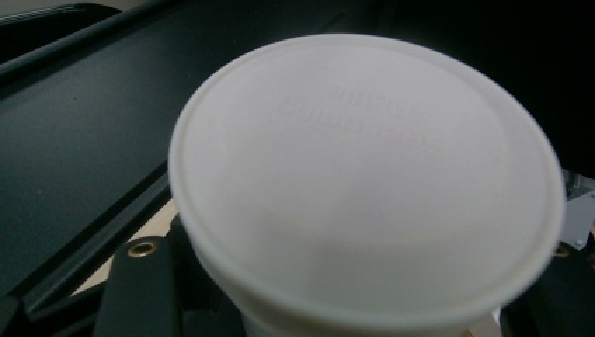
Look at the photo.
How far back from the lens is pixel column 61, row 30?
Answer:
60.3 centimetres
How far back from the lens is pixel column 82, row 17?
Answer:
60.5 centimetres
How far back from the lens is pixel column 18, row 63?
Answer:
13.8 centimetres
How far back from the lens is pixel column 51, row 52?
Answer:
14.6 centimetres
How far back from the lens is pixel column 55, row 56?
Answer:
14.8 centimetres
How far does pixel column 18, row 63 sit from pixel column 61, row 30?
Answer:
62.3 centimetres
